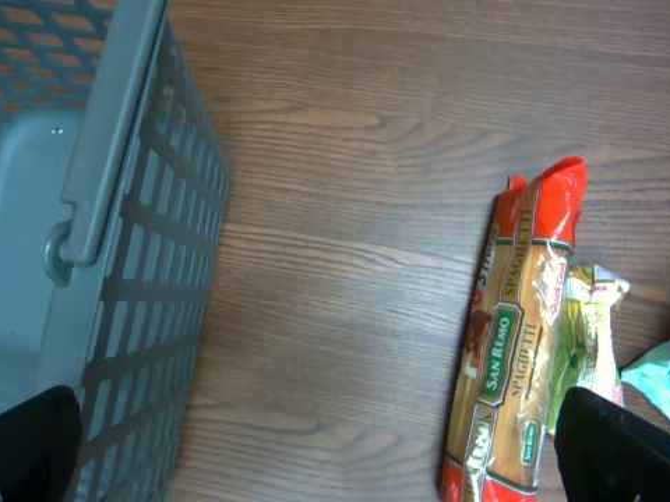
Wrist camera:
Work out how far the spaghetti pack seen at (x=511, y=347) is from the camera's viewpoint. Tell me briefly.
Depth: 34.9 cm.
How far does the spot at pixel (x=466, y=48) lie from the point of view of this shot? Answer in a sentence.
That's 43.7 cm.
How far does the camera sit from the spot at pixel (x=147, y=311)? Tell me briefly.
Looks like 24.0 cm.
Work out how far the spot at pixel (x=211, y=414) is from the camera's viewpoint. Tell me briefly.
40.1 cm, roughly.
